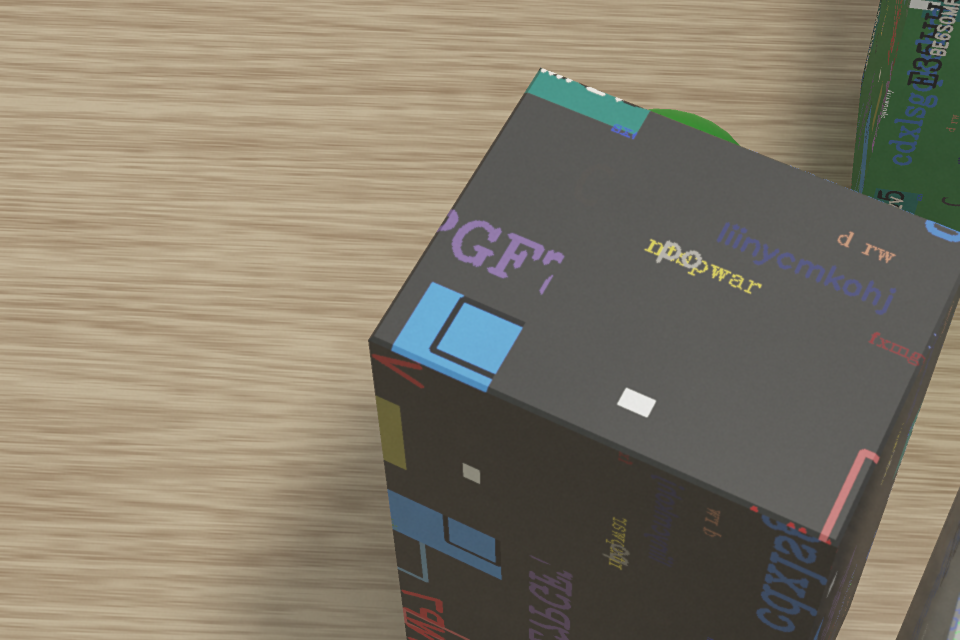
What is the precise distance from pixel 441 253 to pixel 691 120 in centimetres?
17.7

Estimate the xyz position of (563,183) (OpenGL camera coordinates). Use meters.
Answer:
(0.015, 0.025, -0.367)

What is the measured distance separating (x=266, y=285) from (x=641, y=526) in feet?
0.733

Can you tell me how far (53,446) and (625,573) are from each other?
0.689ft

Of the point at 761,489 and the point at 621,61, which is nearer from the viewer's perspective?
the point at 761,489

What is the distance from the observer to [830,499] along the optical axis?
0.332m

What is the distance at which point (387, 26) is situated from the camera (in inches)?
23.84

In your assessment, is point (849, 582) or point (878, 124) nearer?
point (849, 582)

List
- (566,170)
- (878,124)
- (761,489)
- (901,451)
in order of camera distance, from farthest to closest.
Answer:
(878,124) → (901,451) → (566,170) → (761,489)

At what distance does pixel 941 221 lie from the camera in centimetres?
52.8

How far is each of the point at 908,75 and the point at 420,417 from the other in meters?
0.179

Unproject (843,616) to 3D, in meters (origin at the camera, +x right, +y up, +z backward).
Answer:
(0.089, -0.072, -0.485)

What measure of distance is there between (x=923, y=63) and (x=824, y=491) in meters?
0.176

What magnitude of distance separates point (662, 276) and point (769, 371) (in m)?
0.026

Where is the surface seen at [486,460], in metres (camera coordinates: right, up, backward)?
(0.001, -0.026, -0.367)

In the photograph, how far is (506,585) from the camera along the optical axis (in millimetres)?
411

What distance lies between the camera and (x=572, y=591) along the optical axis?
397 millimetres

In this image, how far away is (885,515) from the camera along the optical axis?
0.517m

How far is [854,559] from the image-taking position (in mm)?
410

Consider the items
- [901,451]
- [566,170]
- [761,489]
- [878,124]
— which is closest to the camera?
[761,489]

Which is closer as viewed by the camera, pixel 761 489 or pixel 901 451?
pixel 761 489

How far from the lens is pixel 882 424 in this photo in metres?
0.339

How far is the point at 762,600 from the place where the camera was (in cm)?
35.8
